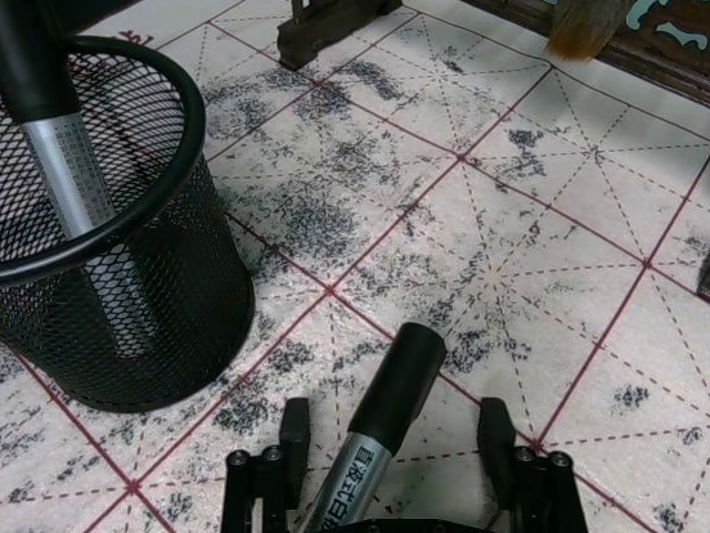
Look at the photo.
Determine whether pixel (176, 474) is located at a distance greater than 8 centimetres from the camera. Yes.
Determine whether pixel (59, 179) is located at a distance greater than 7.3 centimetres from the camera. Yes.
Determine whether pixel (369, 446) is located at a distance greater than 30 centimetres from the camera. No.
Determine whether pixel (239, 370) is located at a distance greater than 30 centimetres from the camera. No.
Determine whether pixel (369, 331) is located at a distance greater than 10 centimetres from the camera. Yes.
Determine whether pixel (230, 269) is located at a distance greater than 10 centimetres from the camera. Yes.
